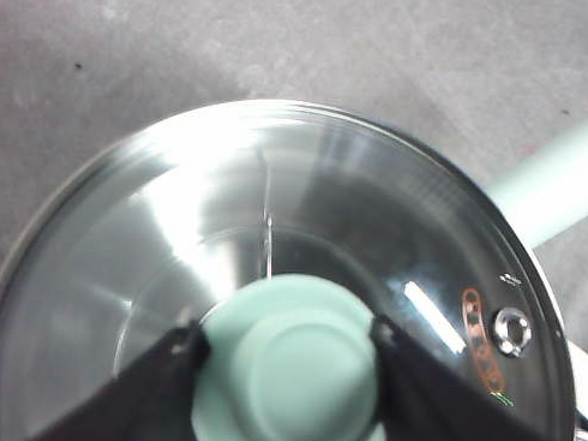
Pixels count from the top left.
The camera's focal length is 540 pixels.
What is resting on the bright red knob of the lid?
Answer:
The knob is pale green, not red, and nothing is resting on it.
In three-dimensional space, how far apart are the spot at pixel (25, 249) and the lid knob at (294, 370)? Use mm. Digits only.
Answer:
82
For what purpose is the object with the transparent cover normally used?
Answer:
Cooking food
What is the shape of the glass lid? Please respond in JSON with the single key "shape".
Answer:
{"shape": "round"}
